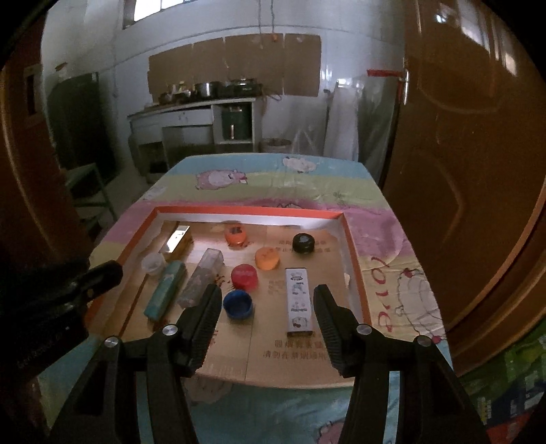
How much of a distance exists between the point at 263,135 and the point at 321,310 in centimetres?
207.2

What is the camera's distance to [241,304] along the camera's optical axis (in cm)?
20.6

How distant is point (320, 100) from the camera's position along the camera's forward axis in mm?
1665

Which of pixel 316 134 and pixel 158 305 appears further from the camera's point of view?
pixel 316 134

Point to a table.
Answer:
(266, 171)

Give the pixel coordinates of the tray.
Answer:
(355,260)

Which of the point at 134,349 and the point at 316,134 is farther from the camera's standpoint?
the point at 316,134

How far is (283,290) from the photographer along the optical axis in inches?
9.12

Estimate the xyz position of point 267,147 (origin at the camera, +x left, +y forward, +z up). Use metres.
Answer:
(0.013, 1.746, 0.755)

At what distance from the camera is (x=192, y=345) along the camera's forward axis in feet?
0.230

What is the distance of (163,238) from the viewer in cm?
30.1

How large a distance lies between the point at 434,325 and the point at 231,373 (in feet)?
0.783

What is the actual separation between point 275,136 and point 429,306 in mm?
2017

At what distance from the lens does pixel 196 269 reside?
22.8 cm

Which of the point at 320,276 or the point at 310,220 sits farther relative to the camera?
the point at 310,220

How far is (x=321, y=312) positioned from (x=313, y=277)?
0.148m

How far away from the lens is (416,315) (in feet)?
0.644

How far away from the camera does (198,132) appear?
68.52 inches

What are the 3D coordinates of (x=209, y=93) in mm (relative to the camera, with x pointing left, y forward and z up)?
(483, 1381, 1134)
